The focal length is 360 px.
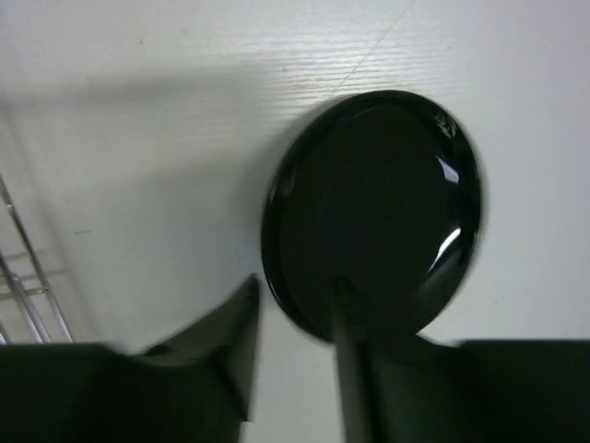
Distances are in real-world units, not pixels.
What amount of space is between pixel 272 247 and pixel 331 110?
0.280 feet

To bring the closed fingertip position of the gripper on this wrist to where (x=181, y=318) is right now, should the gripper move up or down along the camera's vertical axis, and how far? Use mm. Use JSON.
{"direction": "down", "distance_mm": 39}

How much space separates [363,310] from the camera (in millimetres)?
101

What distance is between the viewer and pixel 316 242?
8.42 inches

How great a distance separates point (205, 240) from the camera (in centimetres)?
22.3

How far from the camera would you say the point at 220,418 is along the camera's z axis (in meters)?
0.075

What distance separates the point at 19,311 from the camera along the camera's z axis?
0.738 ft

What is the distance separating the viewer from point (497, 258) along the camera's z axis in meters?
0.252

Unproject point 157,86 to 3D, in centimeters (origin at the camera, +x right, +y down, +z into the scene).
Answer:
(-7.6, -7.4, 19.3)

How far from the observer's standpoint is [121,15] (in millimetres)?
180

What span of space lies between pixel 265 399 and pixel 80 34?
25.6 cm

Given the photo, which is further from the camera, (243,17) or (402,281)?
(402,281)

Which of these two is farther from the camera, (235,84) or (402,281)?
(402,281)

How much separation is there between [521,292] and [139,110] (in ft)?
0.924

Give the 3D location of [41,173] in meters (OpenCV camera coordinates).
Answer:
(-0.144, -0.028, 0.200)

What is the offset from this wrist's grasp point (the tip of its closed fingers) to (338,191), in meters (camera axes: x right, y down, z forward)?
(0.024, -0.042, 0.058)

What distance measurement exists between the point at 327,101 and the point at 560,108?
0.146 m

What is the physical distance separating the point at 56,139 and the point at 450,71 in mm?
224

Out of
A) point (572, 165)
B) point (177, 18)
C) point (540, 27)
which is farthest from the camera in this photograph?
point (572, 165)

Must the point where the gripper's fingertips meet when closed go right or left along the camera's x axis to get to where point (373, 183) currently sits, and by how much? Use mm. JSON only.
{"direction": "right", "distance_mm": 44}

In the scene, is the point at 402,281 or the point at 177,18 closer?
the point at 177,18

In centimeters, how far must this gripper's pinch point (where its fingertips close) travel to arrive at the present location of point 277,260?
6.8

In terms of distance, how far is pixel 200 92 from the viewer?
0.196 m

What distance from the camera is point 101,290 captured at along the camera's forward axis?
22.6cm

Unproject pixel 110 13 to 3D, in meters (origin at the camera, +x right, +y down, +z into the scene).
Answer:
(-0.095, -0.105, 0.180)

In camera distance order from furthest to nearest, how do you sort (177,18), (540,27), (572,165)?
(572,165) → (540,27) → (177,18)
